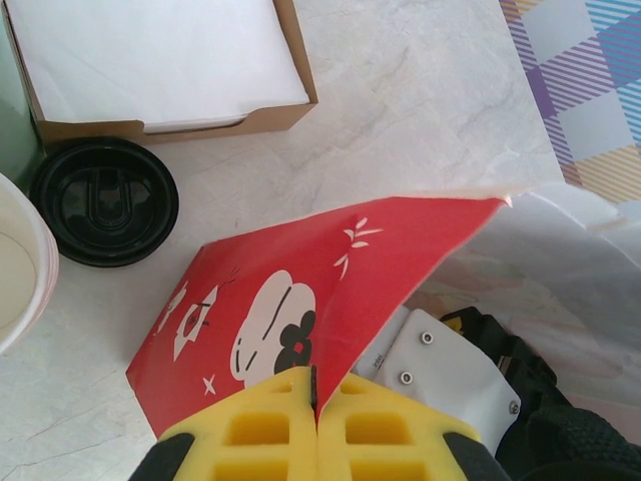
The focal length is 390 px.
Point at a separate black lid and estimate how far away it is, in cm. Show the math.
Location: (103, 200)
Edges: (73, 139), (142, 259)
Size in pixels = sqrt((142 - 73)^2 + (259 - 139)^2) = 138 px
Actual size: about 9.3 cm
Depth = focal length * actual size / size in pixels = 390 * 9.3 / 138 = 26.3 cm
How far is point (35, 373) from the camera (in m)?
0.260
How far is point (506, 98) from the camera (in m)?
0.575
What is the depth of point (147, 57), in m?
0.286
